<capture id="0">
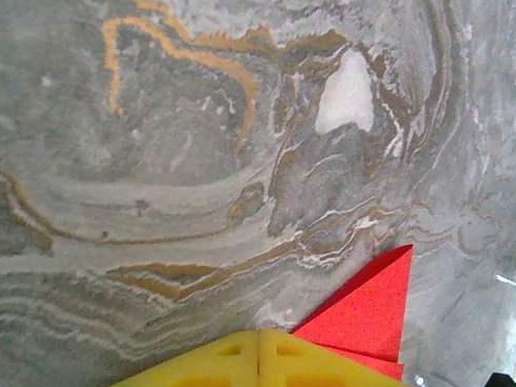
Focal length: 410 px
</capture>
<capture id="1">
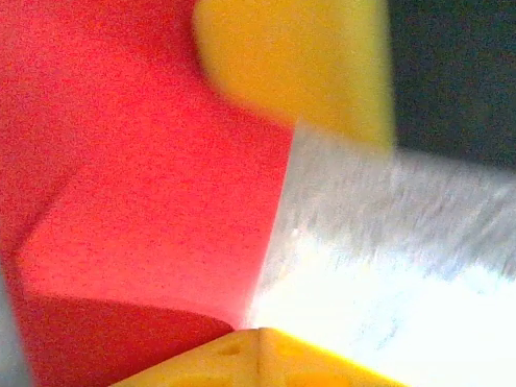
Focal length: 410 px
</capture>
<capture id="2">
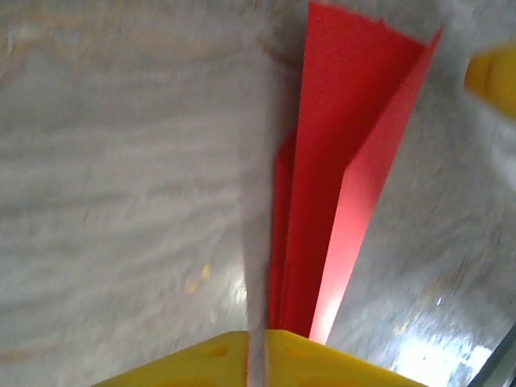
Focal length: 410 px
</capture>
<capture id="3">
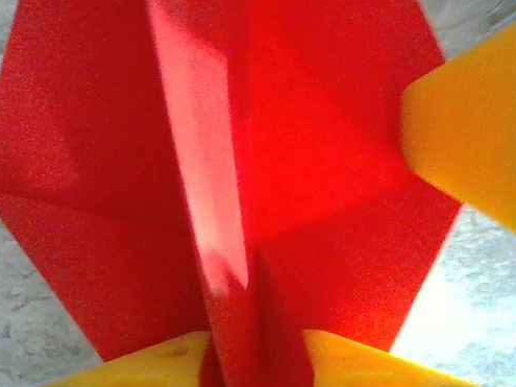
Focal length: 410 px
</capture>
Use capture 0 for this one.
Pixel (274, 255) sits 8.9 centimetres from the camera.
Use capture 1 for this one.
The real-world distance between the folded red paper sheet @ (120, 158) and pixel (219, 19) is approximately 2.9 centimetres.
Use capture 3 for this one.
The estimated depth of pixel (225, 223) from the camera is 8.9 centimetres.
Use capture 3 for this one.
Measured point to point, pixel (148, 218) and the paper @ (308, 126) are 4.4 centimetres apart.
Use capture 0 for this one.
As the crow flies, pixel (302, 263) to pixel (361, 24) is 5.4 centimetres.
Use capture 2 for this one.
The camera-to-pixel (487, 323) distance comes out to 28.0 centimetres.
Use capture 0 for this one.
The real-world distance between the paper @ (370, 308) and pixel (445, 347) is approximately 12.1 centimetres.
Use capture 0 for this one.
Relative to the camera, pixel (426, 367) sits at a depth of 19.7 centimetres.
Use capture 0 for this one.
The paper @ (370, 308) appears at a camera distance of 11.9 centimetres.
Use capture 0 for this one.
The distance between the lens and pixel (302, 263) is 9.7 centimetres.
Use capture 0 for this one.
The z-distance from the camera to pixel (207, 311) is 7.9 centimetres.
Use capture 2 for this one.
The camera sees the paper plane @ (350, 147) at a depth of 15.8 centimetres.
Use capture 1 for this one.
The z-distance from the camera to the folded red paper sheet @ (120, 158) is 7.2 centimetres.
